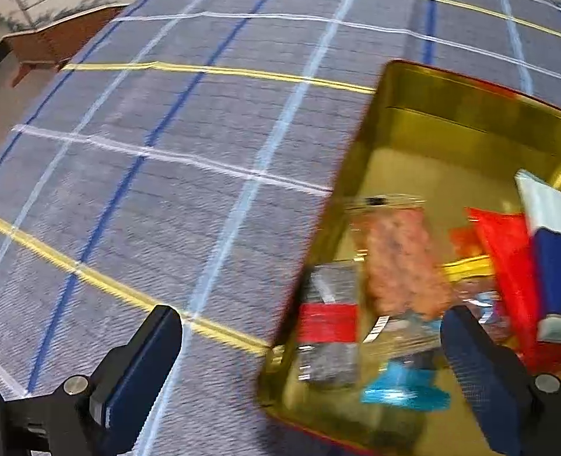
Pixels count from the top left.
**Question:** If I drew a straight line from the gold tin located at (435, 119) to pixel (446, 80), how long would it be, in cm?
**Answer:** I get 3.9 centimeters.

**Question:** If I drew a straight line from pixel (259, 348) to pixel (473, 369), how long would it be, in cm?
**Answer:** I get 13.2 centimeters.

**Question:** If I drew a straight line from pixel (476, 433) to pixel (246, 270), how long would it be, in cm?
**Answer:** I get 16.6 centimeters.

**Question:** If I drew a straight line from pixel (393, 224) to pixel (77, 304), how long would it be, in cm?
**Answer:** I get 21.7 centimeters.

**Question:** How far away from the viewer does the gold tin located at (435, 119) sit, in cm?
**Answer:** It's about 25.1 centimeters away.

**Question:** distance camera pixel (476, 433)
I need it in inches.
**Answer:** About 5.9 inches from the camera.

